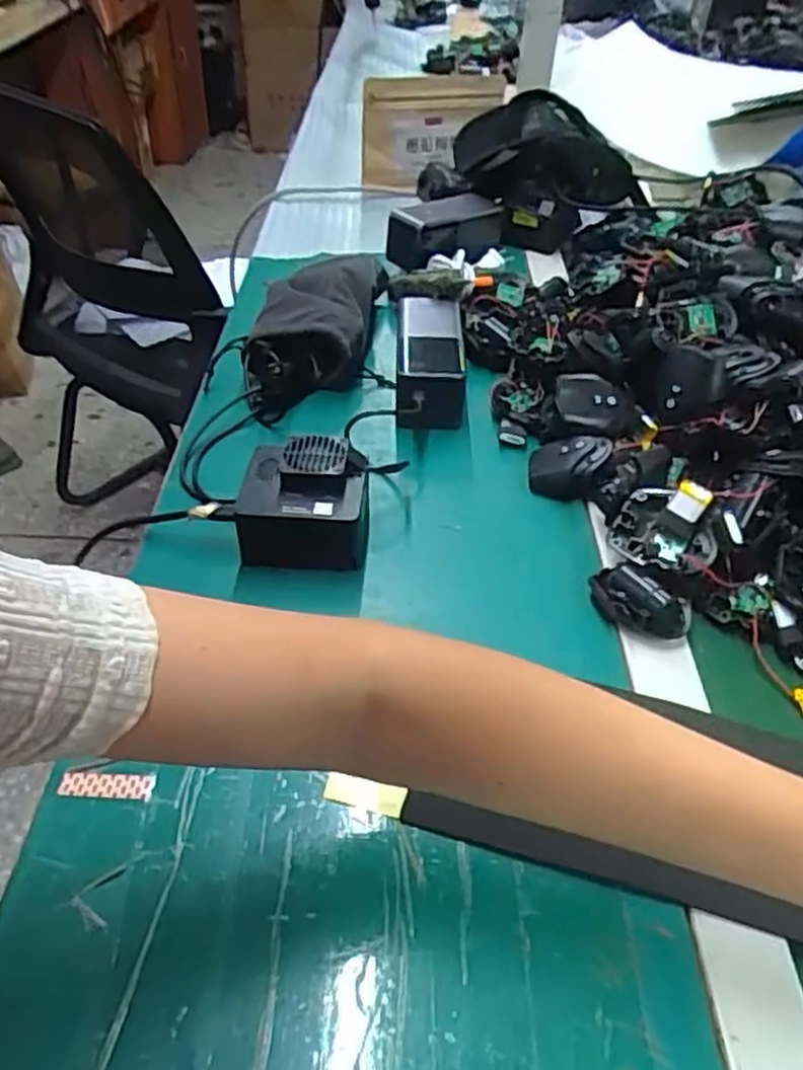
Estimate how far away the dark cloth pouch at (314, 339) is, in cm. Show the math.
Edges: (324, 259), (278, 420)
Actual size ≈ 14.7 cm
Apparent size = sqrt((324 - 278)^2 + (420 - 259)^2) = 167 px
Focal length ≈ 770 px
Depth = focal length * actual size / apparent size = 770 * 14.7 / 167 = 67.8 cm
